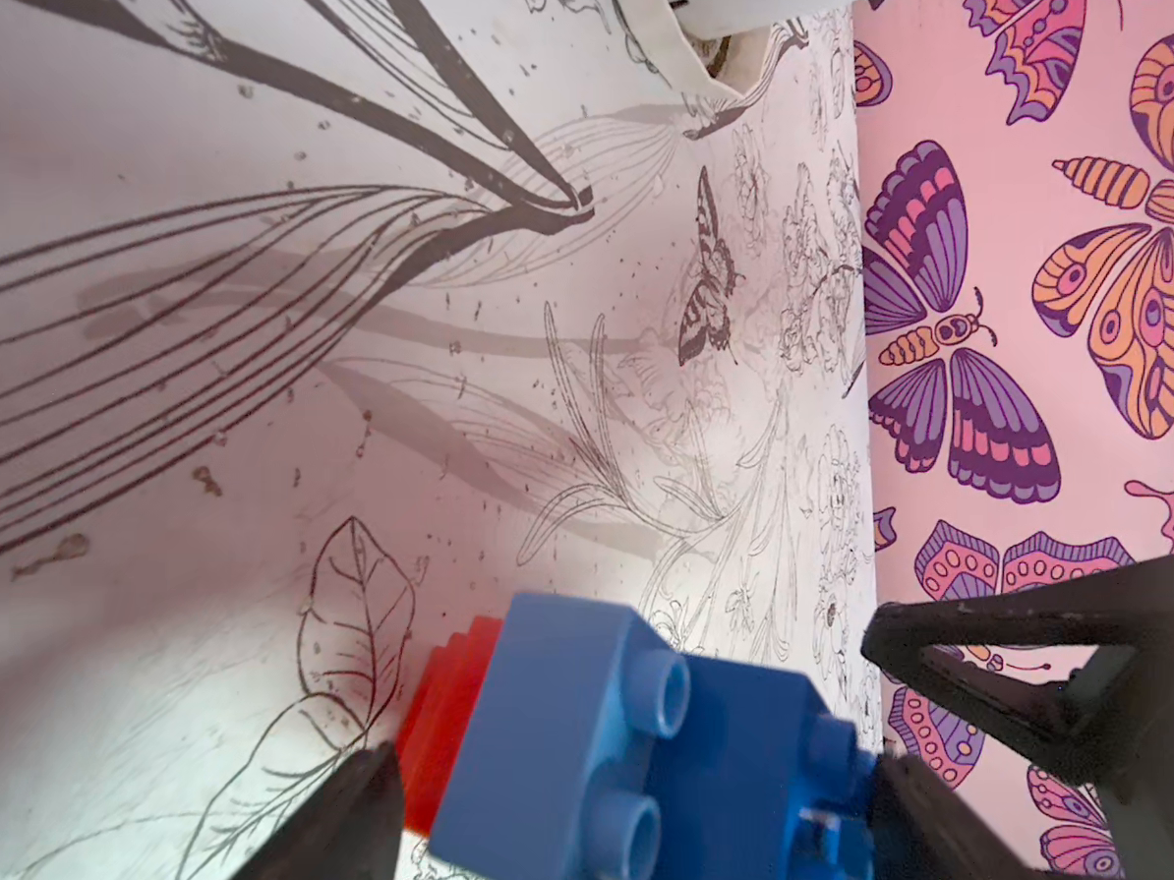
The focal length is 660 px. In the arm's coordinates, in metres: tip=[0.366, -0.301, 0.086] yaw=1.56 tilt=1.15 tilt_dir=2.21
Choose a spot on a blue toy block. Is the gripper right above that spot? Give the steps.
Blue toy block: at (572, 758)
Where the gripper would land: (639, 791)
Error right in the picture ≈ -0.020 m
Error up in the picture ≈ 0.011 m
Picture right, in the arm's axes = (cos(yaw), sin(yaw)) = (cos(1.56), sin(1.56)) = (0.011, 1.000)
Picture up, in the arm's axes = (-sin(yaw), cos(yaw)) = (-1.000, 0.011)
Move = error right · picture right + error up · picture up = -0.020 · (0.011, 1.000) + 0.011 · (-1.000, 0.011) = (-0.011, -0.020) m
New position = tip + move = (0.366, -0.301) + (-0.011, -0.020) = (0.355, -0.321) m
Distance to move = √((-0.011)² + (-0.020)²) = 0.023 m
Lined up (within 0.02 m)? 0.023 ≥ 0.02, so no
